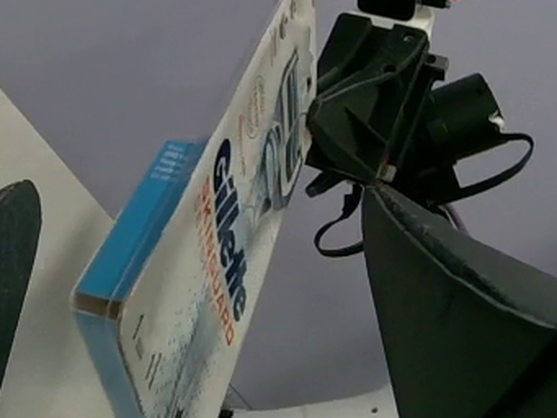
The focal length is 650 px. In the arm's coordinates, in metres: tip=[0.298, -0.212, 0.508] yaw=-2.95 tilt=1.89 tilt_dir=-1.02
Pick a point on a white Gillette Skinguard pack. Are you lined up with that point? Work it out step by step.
White Gillette Skinguard pack: pixel (167, 293)
Going straight down, the gripper lands at: (139, 245)
Error right in the picture ≈ 0.017 m
Error up in the picture ≈ 0.005 m (measured parallel to the ground, though from here the point appears below the landing spot)
Picture right, in the arm's axes = (cos(yaw), sin(yaw)) = (cos(-2.95), sin(-2.95)) = (-0.982, -0.190)
Picture up, in the arm's axes = (-sin(yaw), cos(yaw)) = (0.190, -0.982)
Move = error right × picture right + error up × picture up = 0.017 × (-0.982, -0.190) + 0.005 × (0.190, -0.982) = (-0.016, -0.008) m
Target = tip + move = (0.298, -0.212) + (-0.016, -0.008) = (0.282, -0.220) m
Distance to move = √((-0.016)² + (-0.008)²) = 0.018 m
Lined up (within 0.02 m)? 0.018 < 0.02, so yes
